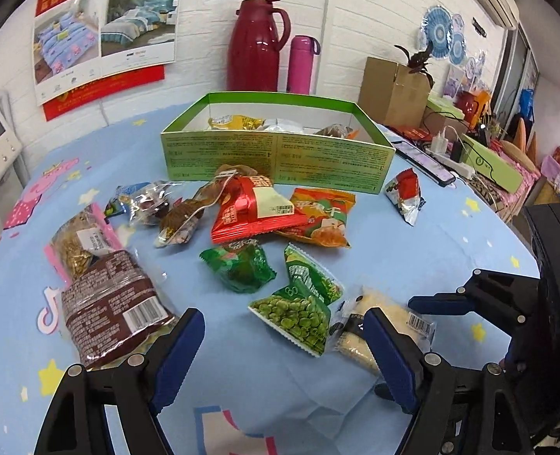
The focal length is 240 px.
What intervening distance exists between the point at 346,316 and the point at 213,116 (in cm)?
42.5

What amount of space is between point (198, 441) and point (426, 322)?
0.195m

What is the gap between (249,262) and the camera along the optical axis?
0.169m

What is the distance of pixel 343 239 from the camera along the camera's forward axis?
0.677ft

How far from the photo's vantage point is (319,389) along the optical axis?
0.439 feet

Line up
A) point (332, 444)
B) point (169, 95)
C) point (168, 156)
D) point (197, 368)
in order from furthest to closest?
point (169, 95) → point (168, 156) → point (197, 368) → point (332, 444)

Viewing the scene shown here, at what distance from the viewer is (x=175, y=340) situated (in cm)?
8.0

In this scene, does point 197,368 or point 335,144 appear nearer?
point 197,368

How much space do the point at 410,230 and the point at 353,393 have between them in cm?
19.7

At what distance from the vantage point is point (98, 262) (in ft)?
0.507

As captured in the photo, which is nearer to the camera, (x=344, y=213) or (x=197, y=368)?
(x=197, y=368)

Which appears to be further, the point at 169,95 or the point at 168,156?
the point at 169,95

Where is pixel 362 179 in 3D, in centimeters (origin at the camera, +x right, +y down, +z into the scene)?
(10.2, -6.1, 28.3)

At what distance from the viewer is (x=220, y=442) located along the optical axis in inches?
4.02

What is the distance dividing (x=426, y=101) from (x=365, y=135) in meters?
0.729

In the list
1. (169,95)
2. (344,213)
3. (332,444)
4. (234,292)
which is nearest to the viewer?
(332,444)

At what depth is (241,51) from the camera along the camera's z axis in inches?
17.93

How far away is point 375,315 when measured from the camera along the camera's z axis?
9.9cm

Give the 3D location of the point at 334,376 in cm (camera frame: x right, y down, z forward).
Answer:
(3.8, 10.4, 14.1)

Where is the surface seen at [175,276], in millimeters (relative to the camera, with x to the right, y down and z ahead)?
(-91, 41, 191)

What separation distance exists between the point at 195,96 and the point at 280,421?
716mm

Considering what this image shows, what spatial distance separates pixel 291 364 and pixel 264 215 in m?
0.123

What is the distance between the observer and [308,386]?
13.6cm
